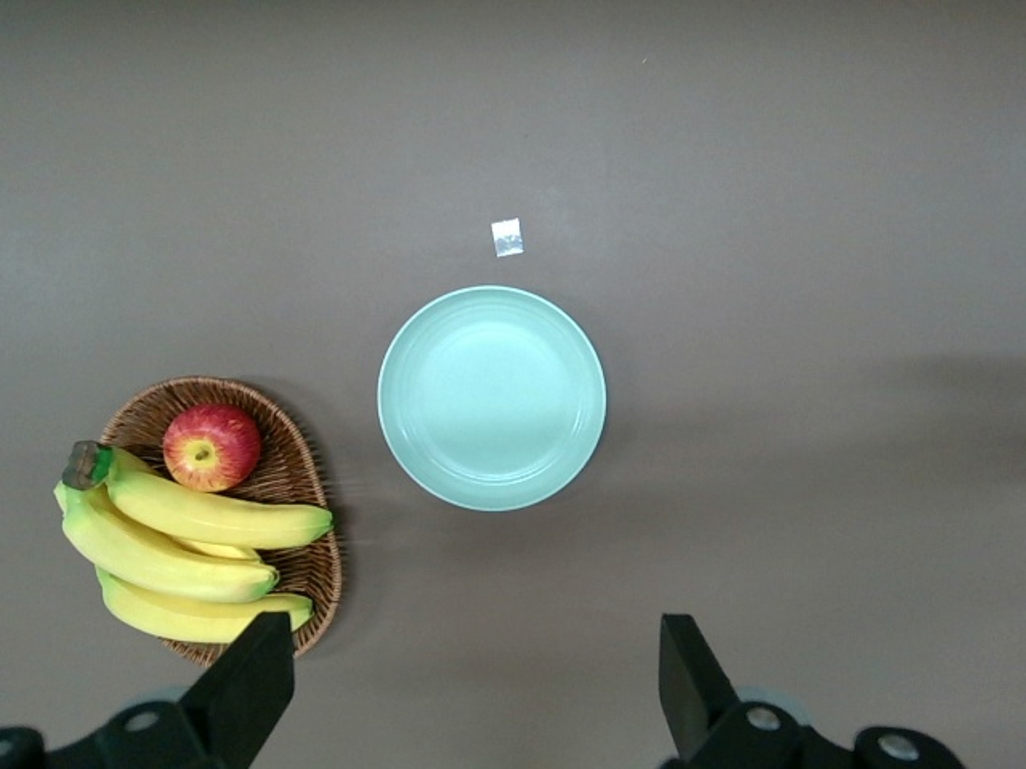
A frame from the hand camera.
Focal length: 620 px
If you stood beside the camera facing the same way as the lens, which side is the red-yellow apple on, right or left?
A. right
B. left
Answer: B.
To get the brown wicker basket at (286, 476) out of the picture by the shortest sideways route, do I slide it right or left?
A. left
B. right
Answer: A.
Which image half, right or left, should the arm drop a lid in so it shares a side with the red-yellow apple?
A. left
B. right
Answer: A.
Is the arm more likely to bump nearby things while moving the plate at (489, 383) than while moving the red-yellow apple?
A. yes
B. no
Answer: A.
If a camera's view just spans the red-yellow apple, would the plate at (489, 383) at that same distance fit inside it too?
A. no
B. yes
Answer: A.
